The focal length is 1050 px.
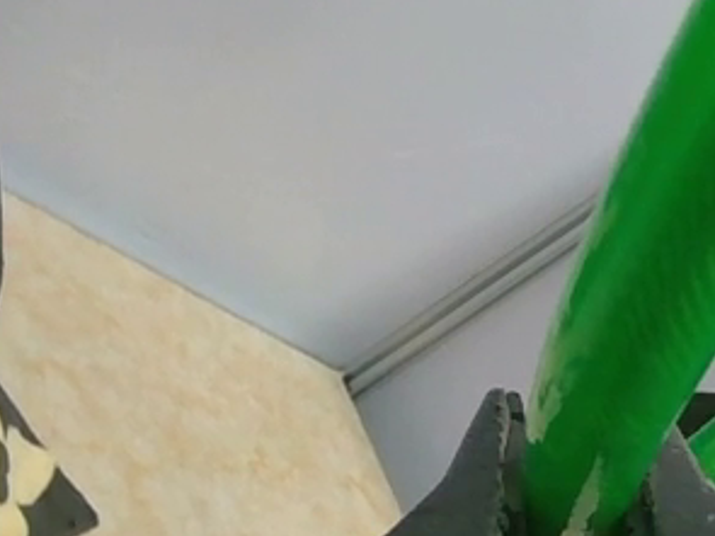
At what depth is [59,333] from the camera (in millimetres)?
715

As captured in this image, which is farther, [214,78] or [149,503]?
[214,78]

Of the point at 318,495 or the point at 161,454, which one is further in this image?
the point at 318,495

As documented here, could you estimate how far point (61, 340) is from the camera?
713 millimetres

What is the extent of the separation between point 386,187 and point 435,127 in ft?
0.245

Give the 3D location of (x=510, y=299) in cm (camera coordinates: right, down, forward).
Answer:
(16.6, 3.4, 112.0)

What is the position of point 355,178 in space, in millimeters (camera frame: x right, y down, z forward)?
(2, -78, 932)

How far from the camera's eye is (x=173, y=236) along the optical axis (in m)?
0.909

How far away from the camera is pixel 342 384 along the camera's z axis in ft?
3.587

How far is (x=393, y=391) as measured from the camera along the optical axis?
45.31 inches

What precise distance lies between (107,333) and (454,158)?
1.154ft

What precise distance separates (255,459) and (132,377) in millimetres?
128

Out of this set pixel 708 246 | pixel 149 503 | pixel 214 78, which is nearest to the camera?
pixel 708 246

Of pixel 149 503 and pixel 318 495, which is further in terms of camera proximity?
pixel 318 495

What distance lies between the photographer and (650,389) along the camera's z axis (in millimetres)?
95

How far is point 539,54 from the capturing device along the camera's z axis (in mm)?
891

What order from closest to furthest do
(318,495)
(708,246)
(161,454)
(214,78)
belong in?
(708,246) < (161,454) < (214,78) < (318,495)

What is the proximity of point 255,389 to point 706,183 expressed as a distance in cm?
84.3

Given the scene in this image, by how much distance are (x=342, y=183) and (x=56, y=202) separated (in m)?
0.228

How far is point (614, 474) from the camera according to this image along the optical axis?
0.339 ft

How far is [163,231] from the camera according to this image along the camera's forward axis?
900 mm

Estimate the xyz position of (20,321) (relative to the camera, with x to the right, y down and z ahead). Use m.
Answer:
(-0.198, 0.033, 0.689)

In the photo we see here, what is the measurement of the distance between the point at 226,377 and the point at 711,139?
81.8cm
